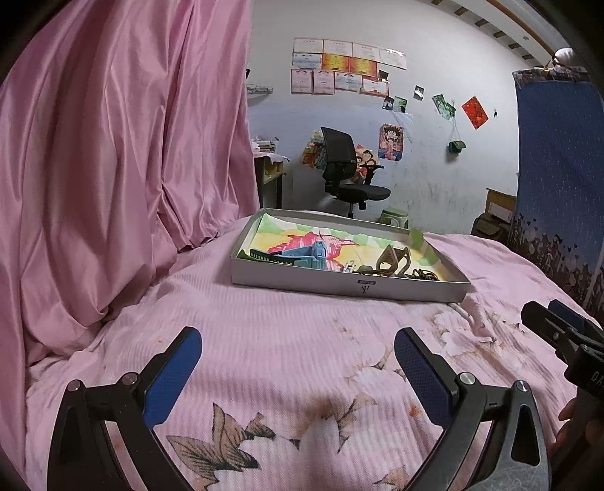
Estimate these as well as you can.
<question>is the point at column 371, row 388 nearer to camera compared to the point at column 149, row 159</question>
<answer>yes</answer>
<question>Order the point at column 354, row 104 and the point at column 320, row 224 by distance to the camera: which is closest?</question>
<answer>That's the point at column 320, row 224.</answer>
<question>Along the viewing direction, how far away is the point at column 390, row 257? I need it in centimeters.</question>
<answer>I'd estimate 30.1 cm.</answer>
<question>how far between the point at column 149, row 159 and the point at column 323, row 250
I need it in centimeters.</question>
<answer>Somewhere around 49.6 cm.</answer>
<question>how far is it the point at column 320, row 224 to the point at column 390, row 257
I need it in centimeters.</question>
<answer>It comes to 22.1 cm.</answer>
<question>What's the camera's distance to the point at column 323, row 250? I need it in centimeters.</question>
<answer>Estimated at 29.2 cm.</answer>
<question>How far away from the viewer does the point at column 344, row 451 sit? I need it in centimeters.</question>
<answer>The camera is 9.5 cm from the point at column 344, row 451.</answer>
